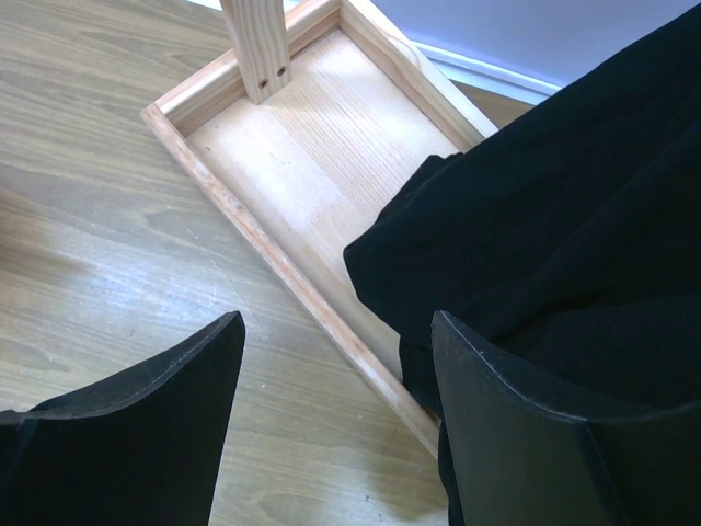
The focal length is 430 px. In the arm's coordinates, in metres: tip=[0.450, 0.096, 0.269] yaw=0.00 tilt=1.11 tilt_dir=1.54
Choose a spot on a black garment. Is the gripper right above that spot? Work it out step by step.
Black garment: pixel (599, 254)
Spot straight below the gripper: (328, 352)
Error right in the image ~ 0.114 m
Error up in the image ~ 0.030 m
Image right, in the arm's axes = (cos(yaw), sin(yaw)) = (cos(0.00), sin(0.00)) = (1.000, 0.000)
Image up, in the arm's axes = (-sin(yaw), cos(yaw)) = (0.000, 1.000)
Move = error right * image right + error up * image up = 0.114 * (1.000, 0.000) + 0.030 * (0.000, 1.000) = (0.114, 0.030) m
Goal = tip + move = (0.450, 0.096) + (0.114, 0.030) = (0.564, 0.126) m
Distance to move = sqrt(0.114**2 + 0.030**2) = 0.118 m
Lined up (within 0.02 m)? 0.118 >= 0.02, so no
